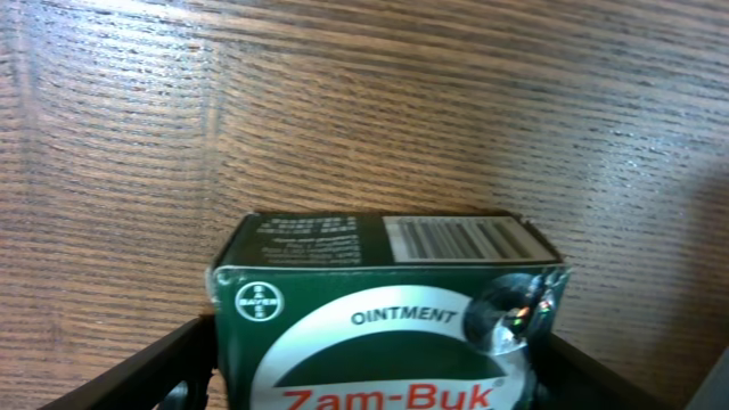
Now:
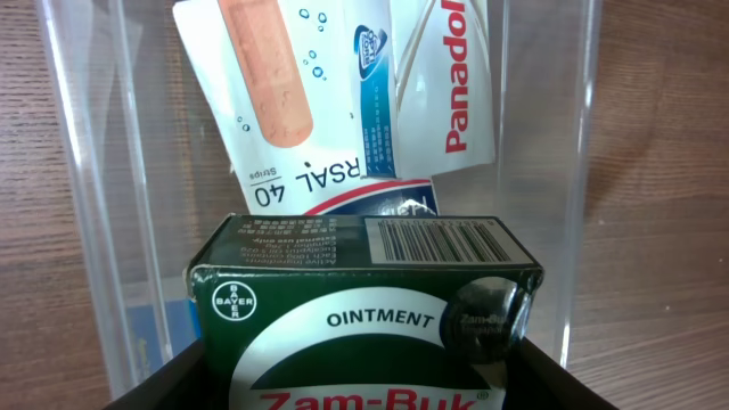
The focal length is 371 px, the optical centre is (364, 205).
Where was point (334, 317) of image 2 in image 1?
moved
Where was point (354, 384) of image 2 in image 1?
moved
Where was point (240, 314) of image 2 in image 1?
moved
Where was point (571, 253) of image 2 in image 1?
out of view
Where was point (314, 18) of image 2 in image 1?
out of view
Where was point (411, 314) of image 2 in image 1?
moved
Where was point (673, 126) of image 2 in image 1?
out of view
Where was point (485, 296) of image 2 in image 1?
on the gripper
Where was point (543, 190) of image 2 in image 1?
out of view
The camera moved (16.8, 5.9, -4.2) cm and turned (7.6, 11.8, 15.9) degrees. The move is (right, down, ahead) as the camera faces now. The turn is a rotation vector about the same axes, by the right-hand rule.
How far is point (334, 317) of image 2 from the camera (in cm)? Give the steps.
In image 1: it moved, so can't triangulate
Depth ≈ 6.4 cm
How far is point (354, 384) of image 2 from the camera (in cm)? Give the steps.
In image 1: it moved, so can't triangulate
Depth ≈ 7.0 cm
